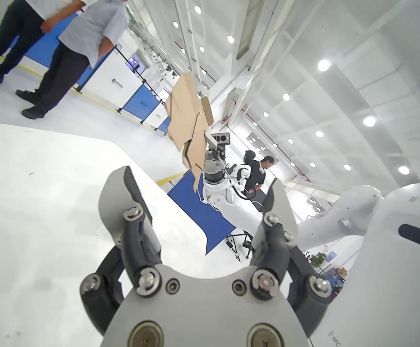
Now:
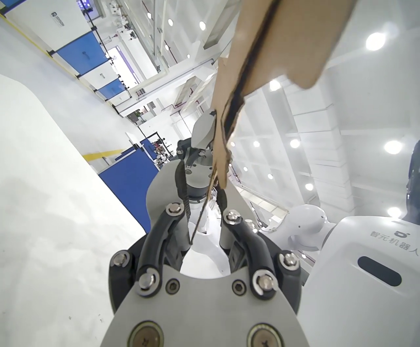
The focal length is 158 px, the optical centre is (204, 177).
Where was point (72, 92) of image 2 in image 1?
[141, 135]
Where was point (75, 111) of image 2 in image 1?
[145, 149]
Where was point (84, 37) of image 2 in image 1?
[139, 90]
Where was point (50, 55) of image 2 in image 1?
[119, 112]
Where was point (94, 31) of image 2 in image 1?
[145, 82]
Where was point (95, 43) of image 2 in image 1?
[147, 92]
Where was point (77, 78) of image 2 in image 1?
[141, 123]
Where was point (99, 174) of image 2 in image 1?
[168, 193]
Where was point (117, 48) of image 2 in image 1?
[165, 89]
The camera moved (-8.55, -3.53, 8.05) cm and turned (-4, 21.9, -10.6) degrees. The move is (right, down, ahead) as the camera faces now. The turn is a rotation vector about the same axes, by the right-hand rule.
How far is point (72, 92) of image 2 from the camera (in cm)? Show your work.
Match in image 1: (141, 135)
Lens distortion: too large to triangulate
Depth by eye: about 300.4 cm
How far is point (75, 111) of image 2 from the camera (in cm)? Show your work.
Match in image 1: (145, 149)
Lens distortion: too large to triangulate
Depth by eye: about 261.0 cm
